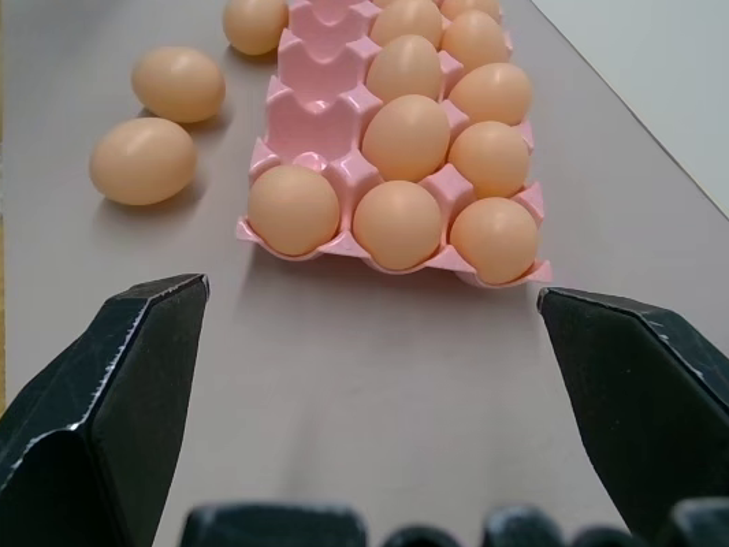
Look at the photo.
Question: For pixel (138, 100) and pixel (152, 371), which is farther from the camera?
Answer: Pixel (138, 100)

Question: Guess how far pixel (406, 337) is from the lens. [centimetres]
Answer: 23.8 cm

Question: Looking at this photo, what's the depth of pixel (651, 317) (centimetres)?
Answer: 7.5 cm

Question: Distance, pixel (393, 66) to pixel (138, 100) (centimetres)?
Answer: 14.7 cm

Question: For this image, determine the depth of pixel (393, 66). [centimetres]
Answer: 28.2 cm

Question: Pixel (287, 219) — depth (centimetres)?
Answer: 22.2 cm

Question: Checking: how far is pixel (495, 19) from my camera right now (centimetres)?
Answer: 35.6 cm

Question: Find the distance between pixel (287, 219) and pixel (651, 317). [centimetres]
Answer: 16.6 cm

